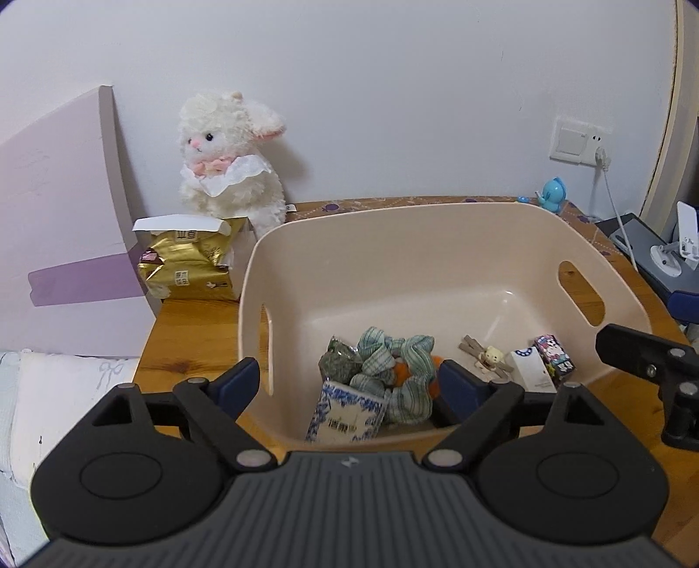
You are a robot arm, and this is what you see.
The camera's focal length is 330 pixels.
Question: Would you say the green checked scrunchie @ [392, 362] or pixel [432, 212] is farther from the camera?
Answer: pixel [432, 212]

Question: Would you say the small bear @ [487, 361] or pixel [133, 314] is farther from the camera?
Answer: pixel [133, 314]

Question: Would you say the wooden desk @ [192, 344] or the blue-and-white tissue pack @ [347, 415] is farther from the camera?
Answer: wooden desk

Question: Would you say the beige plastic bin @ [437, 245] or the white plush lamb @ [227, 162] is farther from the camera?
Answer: white plush lamb

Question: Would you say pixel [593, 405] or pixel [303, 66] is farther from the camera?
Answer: pixel [303, 66]

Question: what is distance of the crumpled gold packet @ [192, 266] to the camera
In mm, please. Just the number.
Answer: 361

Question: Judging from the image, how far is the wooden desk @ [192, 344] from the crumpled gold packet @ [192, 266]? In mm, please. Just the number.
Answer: 95

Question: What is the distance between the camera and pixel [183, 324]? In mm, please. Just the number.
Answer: 356

